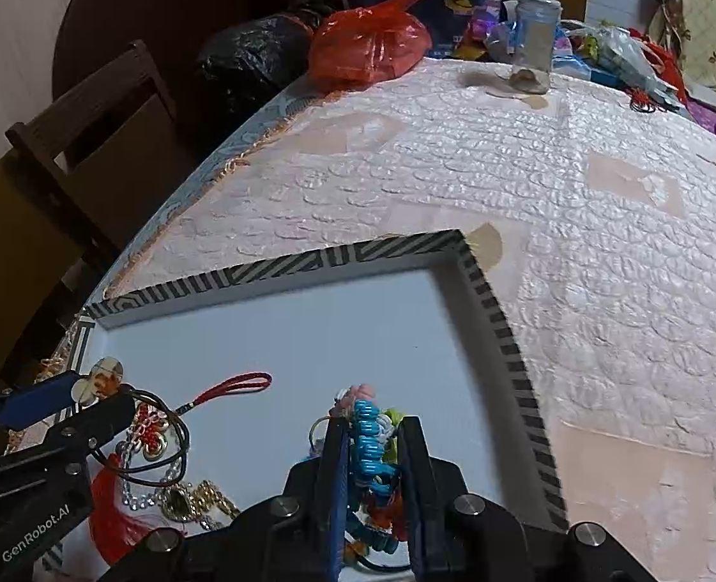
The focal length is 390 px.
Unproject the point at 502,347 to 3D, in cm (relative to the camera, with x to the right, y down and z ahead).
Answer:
(9.5, 3.5, 24.3)

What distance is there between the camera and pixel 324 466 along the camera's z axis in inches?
3.40

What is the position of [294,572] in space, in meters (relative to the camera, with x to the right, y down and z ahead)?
(-0.012, 0.050, 0.057)

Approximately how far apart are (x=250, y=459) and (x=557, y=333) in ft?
0.794

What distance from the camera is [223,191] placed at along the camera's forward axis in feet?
1.431

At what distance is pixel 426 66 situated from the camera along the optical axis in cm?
64.8

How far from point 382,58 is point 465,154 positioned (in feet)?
0.946

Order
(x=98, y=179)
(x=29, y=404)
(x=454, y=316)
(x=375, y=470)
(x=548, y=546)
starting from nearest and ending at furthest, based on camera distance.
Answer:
(x=548, y=546) < (x=375, y=470) < (x=29, y=404) < (x=454, y=316) < (x=98, y=179)

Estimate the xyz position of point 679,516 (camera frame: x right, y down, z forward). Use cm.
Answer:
(22.2, 14.7, 16.7)

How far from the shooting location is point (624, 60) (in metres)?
0.579

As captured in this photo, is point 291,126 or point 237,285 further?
point 291,126

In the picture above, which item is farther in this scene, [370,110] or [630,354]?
[370,110]

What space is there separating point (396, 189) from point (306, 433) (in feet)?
0.877

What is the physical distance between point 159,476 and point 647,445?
34.7cm

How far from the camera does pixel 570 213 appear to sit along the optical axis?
0.362 metres

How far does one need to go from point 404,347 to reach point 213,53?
0.779m

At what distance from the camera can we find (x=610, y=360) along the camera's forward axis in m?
0.253

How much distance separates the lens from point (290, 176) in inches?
17.20

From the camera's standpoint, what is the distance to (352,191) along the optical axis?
411 mm

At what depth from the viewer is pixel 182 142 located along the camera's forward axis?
844 millimetres

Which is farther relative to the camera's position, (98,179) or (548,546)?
(98,179)

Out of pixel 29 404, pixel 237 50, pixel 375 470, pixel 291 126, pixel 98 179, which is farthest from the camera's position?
pixel 237 50

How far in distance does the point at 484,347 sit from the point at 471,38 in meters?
0.785
